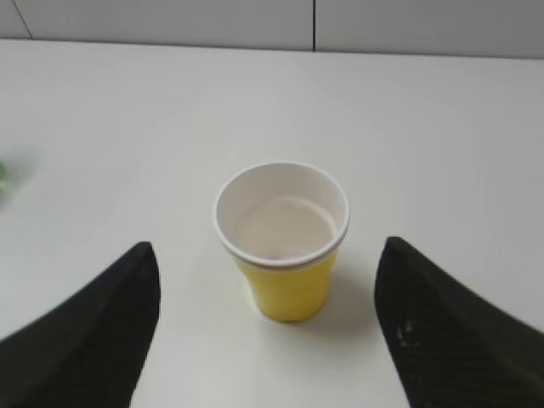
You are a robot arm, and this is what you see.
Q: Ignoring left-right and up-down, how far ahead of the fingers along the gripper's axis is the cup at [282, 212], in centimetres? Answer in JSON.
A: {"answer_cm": 12.4}
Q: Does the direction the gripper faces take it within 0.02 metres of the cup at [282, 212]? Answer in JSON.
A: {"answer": false}
